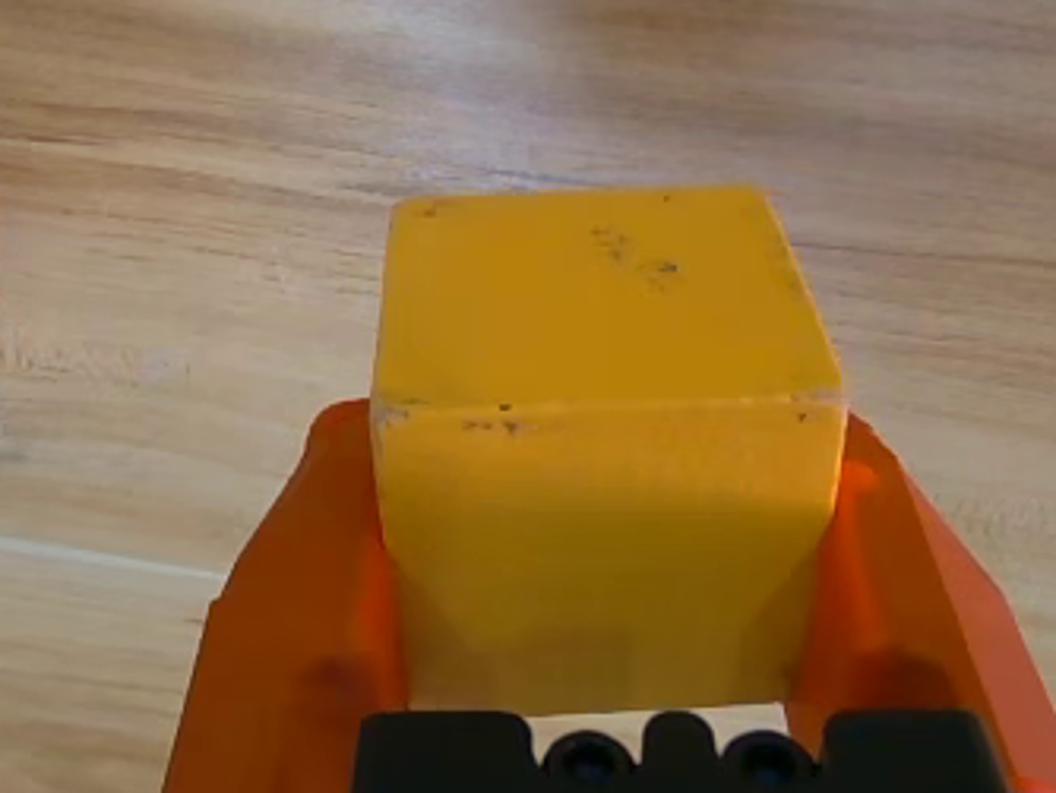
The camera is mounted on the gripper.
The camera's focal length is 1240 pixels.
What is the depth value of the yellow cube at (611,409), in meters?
0.110 m

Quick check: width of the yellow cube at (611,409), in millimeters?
42 mm

